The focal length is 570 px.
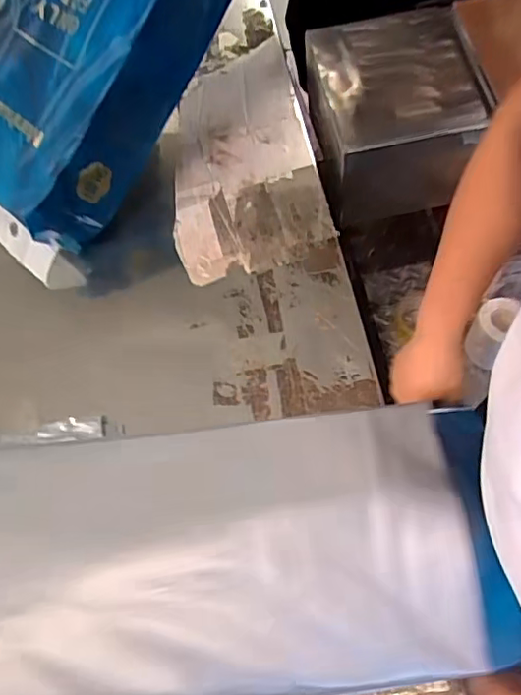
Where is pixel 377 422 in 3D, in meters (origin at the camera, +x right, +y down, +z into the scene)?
(0.111, 0.071, 0.530)

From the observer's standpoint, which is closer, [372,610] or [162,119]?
[372,610]

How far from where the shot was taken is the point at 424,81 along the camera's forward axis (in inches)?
29.66

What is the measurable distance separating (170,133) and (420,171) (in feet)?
1.190

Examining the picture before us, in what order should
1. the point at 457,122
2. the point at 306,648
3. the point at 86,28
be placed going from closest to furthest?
the point at 306,648, the point at 86,28, the point at 457,122

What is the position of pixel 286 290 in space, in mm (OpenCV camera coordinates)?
(34, -71, 728)

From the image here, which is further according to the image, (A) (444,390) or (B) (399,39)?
(B) (399,39)

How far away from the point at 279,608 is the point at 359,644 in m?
0.069

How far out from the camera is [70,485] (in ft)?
1.707

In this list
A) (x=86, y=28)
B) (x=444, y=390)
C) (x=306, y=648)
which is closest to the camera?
(x=306, y=648)

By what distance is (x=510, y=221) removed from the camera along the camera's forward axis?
0.457 meters

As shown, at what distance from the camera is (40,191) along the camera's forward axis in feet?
2.219

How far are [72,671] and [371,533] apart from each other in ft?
0.853

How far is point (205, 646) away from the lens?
0.443m

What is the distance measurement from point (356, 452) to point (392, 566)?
105mm

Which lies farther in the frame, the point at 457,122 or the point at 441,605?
the point at 457,122

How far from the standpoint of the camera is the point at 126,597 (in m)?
0.462

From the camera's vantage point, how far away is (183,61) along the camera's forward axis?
73.4 centimetres

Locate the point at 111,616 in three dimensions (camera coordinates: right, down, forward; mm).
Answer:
(-119, 217, 457)

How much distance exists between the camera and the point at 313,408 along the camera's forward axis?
0.656 meters

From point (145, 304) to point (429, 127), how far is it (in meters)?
0.428

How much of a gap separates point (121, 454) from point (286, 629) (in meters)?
0.214

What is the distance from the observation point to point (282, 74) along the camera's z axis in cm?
92.7
